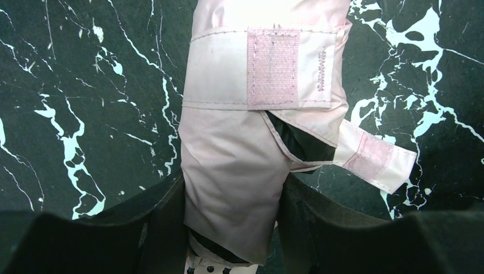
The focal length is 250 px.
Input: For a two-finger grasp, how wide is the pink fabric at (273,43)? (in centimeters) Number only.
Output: 1.9
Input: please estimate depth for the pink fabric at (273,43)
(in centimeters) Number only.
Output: 8.9
